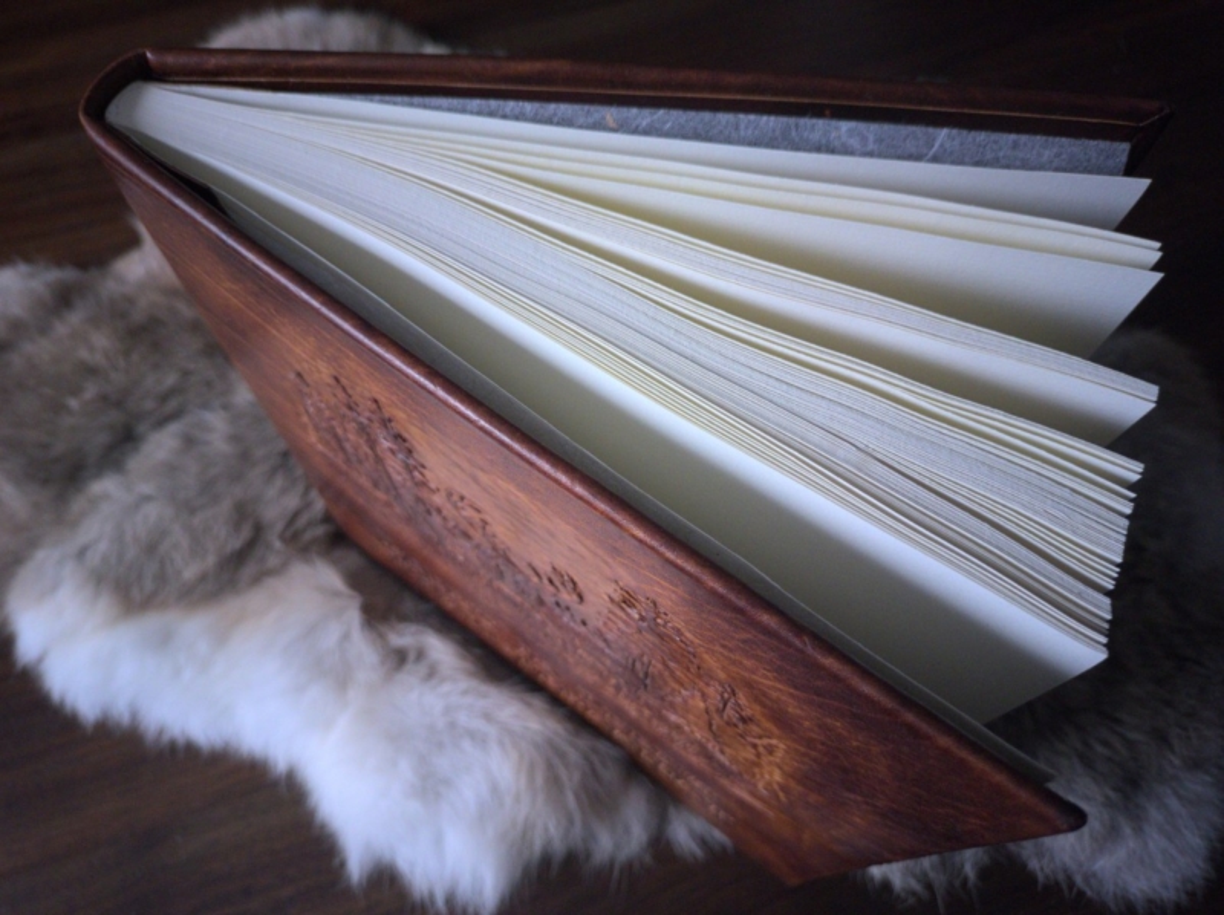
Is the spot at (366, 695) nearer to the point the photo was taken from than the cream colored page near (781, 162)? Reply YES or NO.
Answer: NO.
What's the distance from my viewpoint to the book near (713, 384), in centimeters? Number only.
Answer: 16
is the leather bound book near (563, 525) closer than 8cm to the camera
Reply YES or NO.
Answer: NO.
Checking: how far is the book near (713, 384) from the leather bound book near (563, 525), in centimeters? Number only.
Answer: 3
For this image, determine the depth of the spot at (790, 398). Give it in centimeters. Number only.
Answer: 16
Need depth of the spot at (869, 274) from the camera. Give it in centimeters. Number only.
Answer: 17
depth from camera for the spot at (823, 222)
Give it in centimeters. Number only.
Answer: 17
